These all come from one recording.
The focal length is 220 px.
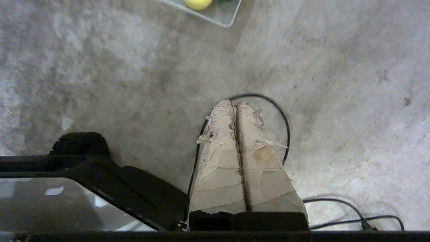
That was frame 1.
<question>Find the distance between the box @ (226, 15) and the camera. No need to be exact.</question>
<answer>0.45 meters.</answer>
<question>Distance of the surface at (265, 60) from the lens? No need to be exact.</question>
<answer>0.47 meters.</answer>
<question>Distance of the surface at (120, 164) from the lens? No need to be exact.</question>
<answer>0.54 meters.</answer>
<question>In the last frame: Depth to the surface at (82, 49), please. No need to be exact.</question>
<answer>0.48 meters.</answer>
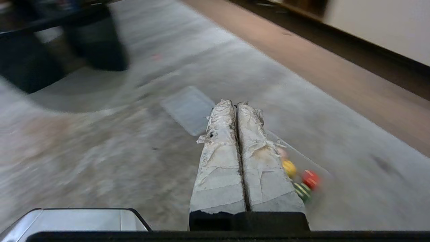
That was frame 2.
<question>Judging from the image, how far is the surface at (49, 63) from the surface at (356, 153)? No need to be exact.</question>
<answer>1.49 meters.</answer>
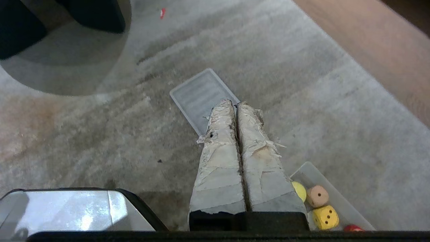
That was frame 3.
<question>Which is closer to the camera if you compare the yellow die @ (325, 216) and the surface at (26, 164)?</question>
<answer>The yellow die @ (325, 216).</answer>
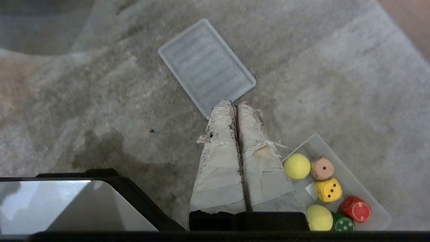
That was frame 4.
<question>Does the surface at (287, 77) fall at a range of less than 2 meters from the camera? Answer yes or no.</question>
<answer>Yes.</answer>
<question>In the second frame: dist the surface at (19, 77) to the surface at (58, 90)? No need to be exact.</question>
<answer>0.17 meters.</answer>
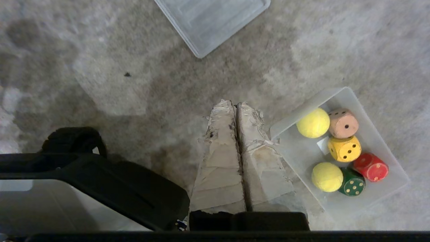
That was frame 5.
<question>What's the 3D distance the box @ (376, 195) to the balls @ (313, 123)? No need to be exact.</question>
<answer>0.22 meters.</answer>
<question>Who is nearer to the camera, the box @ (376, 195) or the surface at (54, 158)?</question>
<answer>The surface at (54, 158).</answer>
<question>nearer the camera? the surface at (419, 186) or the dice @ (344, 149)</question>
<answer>The dice @ (344, 149).</answer>
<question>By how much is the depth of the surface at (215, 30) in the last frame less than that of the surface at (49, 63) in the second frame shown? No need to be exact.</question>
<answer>0.68 meters.</answer>
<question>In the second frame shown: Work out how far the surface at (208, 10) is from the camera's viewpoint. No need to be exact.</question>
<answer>1.68 meters.</answer>
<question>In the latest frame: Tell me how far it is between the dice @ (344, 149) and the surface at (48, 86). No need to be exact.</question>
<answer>0.66 meters.</answer>
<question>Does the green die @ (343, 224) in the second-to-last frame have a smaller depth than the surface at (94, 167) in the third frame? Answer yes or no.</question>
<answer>Yes.</answer>
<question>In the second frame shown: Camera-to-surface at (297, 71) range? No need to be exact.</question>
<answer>1.12 meters.</answer>
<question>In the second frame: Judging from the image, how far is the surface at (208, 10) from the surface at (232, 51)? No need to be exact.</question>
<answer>0.63 meters.</answer>
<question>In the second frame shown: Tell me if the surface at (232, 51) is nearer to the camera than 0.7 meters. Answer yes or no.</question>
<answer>No.</answer>
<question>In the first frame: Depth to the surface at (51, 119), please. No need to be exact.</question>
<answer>0.53 meters.</answer>
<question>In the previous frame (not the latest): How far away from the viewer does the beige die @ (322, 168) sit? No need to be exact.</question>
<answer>0.53 meters.</answer>
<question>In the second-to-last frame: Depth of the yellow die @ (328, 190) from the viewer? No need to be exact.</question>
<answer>0.53 meters.</answer>
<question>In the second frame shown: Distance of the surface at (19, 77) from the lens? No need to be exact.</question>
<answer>1.06 meters.</answer>
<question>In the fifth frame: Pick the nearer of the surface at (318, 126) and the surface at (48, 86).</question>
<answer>The surface at (318, 126).</answer>
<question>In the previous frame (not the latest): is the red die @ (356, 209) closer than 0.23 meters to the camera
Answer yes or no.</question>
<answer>No.</answer>
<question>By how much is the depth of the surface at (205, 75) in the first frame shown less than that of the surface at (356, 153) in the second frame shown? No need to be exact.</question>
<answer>0.31 meters.</answer>
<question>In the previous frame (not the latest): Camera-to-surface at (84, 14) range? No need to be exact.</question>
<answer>0.70 meters.</answer>
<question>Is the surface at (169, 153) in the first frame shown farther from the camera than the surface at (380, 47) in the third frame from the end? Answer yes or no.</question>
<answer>No.</answer>
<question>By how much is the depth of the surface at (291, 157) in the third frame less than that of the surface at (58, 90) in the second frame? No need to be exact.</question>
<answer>0.47 meters.</answer>
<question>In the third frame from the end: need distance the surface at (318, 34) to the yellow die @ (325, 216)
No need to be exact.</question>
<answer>0.67 meters.</answer>
